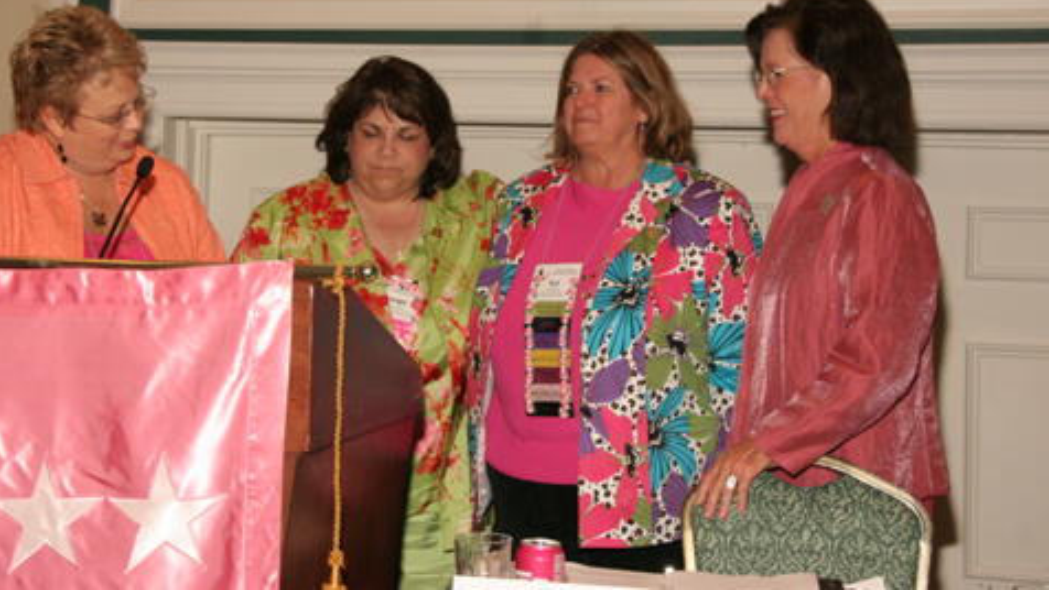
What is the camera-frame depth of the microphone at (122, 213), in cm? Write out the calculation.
Edge pixels: (152, 155), (104, 258)
Actual size across the view ≈ 18.6 cm
Apparent size = √((152 − 104)² + (258 − 155)²) = 114 px
Focal length ≈ 1280 px
Depth = focal length × actual size ÷ apparent size = 1280 × 18.6 ÷ 114 = 208.8 cm
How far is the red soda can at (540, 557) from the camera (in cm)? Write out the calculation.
Edge pixels: (515, 559), (565, 559)
Actual size across the view ≈ 6.0 cm
Apparent size = 565 − 515 = 50 px
Depth = focal length × actual size ÷ apparent size = 1280 × 6.0 ÷ 50 = 153.6 cm
